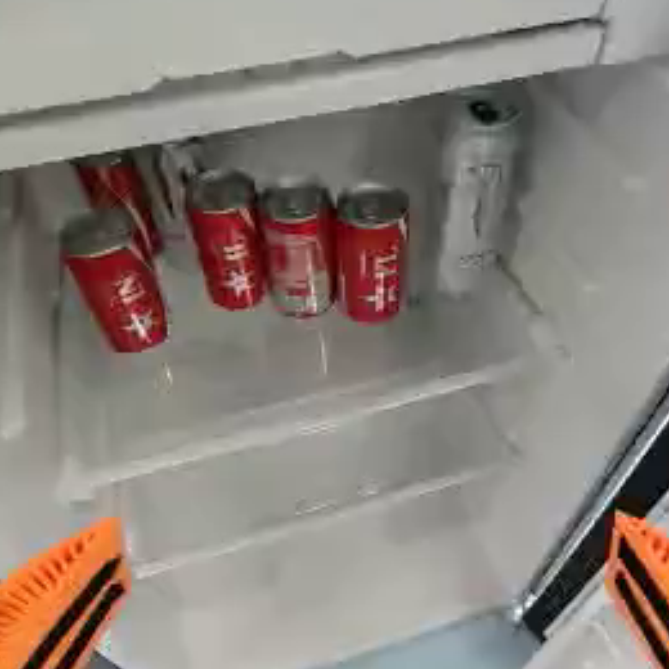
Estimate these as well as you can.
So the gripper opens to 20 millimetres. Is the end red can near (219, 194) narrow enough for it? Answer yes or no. no
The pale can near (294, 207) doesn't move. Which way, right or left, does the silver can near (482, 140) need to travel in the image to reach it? left
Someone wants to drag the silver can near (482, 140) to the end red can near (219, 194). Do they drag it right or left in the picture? left
